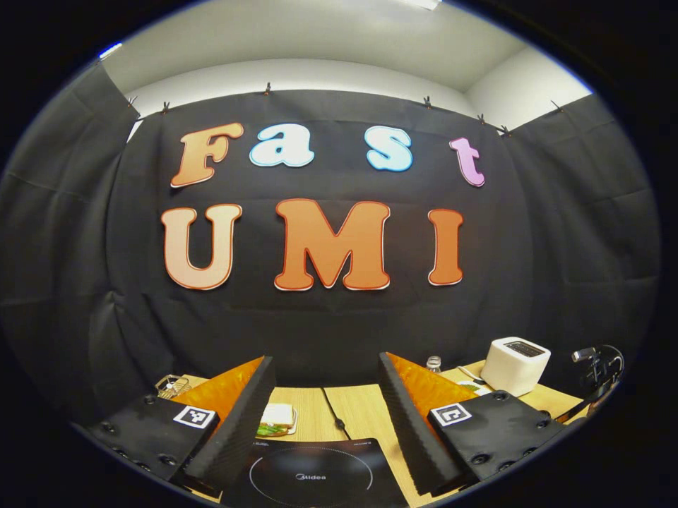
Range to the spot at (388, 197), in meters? 0.72m
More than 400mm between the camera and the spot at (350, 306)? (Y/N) Y
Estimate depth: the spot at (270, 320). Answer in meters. 0.66m
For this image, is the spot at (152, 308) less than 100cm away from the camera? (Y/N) Y
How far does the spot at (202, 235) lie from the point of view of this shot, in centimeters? 64cm
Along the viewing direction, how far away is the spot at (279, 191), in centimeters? 68cm
